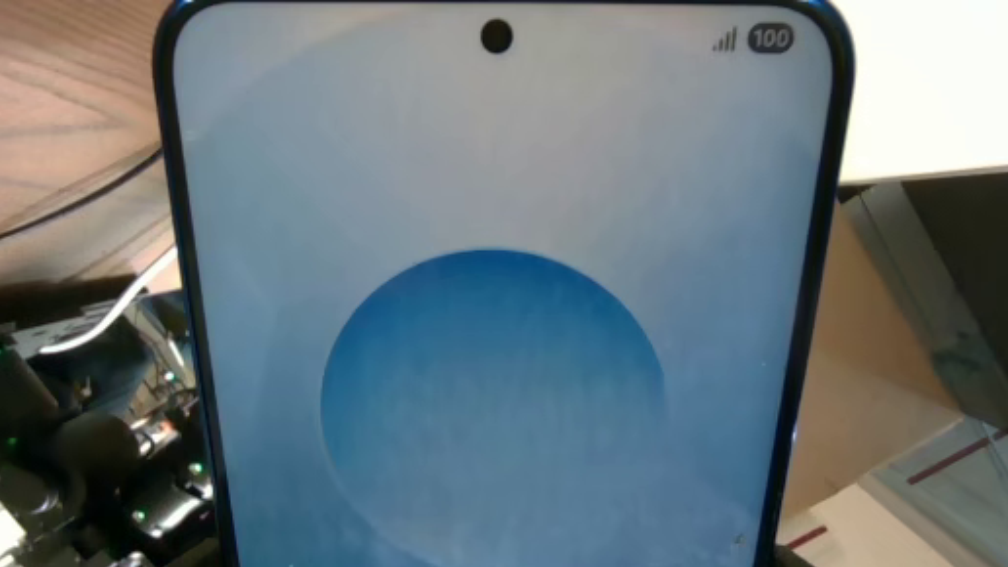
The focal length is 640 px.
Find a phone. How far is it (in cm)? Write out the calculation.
Position in the image: (503, 192)
Opposite edges: (198, 351), (805, 351)
Apparent size = 805 − 198 = 607 px
Physical size ≈ 7.4 cm
Distance = focal length × physical size ÷ apparent size = 640 × 7.4 ÷ 607 = 7.8 cm
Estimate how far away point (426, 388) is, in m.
0.08
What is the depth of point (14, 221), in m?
0.37
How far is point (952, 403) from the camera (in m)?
0.93
